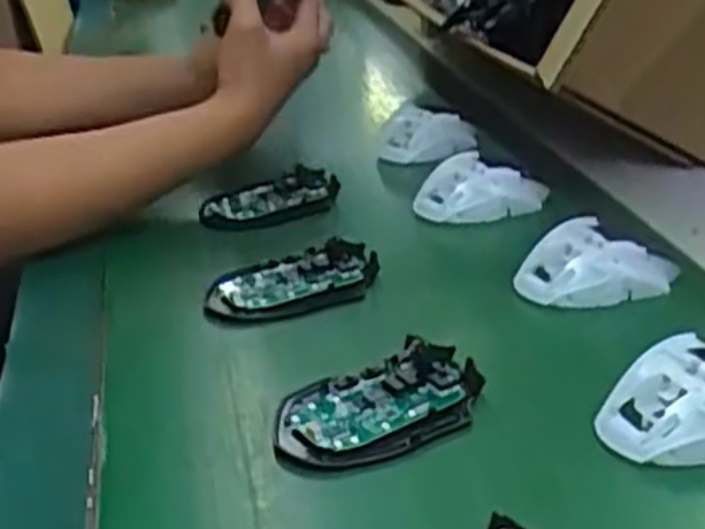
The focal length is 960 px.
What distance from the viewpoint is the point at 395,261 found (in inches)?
26.37

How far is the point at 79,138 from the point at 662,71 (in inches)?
19.29

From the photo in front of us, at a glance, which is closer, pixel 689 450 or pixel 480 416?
pixel 689 450

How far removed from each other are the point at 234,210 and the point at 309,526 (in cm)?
41.0

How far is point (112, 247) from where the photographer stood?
71.9 centimetres

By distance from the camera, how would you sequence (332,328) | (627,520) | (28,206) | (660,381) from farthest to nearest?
(28,206) > (332,328) > (660,381) > (627,520)

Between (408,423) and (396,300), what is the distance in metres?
0.149

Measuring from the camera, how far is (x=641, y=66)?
81.2cm

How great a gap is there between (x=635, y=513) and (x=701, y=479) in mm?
45

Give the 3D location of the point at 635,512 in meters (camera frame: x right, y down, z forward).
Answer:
(0.130, 0.114, 0.437)

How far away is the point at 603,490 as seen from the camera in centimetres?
45.4

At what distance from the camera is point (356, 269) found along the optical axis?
645 millimetres

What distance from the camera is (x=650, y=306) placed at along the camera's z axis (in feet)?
2.010

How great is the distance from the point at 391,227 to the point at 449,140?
0.759 feet

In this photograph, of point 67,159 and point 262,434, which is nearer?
point 262,434

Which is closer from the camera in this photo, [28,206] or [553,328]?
[553,328]

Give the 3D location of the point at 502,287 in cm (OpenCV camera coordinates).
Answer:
(10.1, 1.6, 64.3)

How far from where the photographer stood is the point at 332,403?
0.499m

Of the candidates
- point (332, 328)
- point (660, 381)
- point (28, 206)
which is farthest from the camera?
point (28, 206)

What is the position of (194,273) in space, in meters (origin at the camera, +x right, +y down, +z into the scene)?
(-0.128, 0.007, 0.782)

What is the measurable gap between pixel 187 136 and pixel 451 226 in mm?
230

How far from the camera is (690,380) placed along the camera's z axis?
482mm

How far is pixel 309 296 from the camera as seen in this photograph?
2.035 feet
